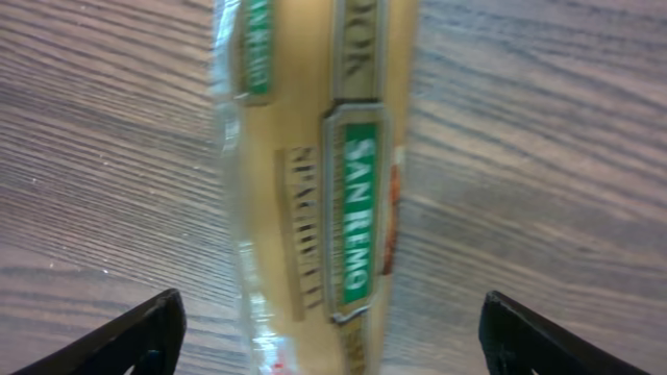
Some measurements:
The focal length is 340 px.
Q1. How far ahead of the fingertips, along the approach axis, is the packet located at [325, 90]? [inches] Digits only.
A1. 1.1

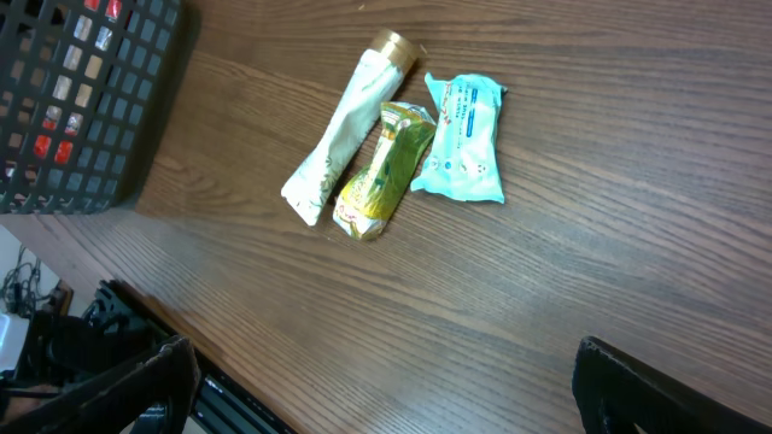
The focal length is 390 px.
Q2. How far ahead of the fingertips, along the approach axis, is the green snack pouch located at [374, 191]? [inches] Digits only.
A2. 10.8

